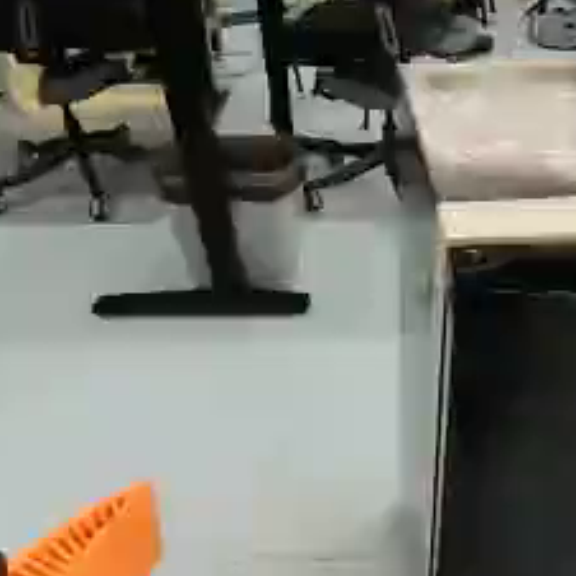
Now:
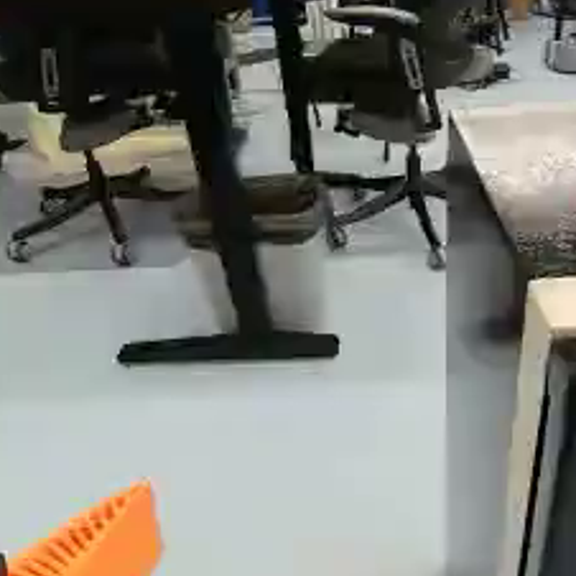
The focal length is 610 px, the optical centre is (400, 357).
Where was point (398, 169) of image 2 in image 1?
[375, 136]
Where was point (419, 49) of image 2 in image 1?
[395, 15]
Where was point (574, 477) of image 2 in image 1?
[474, 370]
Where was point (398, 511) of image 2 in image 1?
[360, 456]
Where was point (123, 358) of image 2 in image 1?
[98, 309]
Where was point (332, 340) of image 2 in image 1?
[303, 297]
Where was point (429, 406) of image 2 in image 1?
[394, 362]
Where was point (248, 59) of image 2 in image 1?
[231, 21]
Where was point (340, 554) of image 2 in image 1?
[303, 494]
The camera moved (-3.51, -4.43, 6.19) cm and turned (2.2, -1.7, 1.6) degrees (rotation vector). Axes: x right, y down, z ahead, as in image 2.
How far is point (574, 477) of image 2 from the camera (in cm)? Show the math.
Same point in image 1: (474, 370)
Lens distortion: small
Without the rotation = (474, 370) rotated by (-2.2, 1.7, -1.6) degrees = (493, 391)
Parallax in y = 391 - 477 = -86 px
Pixels from centre = 391 - 357 = 34 px
Depth = (focal length * move down - pixels from centre * move ahead) / parallax = (610 * (-4.43) - 34 * 6.19) / (-86) = (-2702.3 - 210.46) / (-86) = -2912.76 / (-86) = 33.9 cm
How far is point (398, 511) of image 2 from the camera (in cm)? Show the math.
Same point in image 1: (360, 456)
Lens distortion: small
Without the rotation = (360, 456) rotated by (-2.2, 1.7, -1.6) degrees = (381, 481)
Parallax in y = 481 - 511 = -30 px
Pixels from centre = 481 - 357 = 124 px
Depth = (focal length * move down - pixels from centre * move ahead) / parallax = (610 * (-4.43) - 124 * 6.19) / (-30) = (-2702.3 - 767.56) / (-30) = -3469.86 / (-30) = 115.7 cm
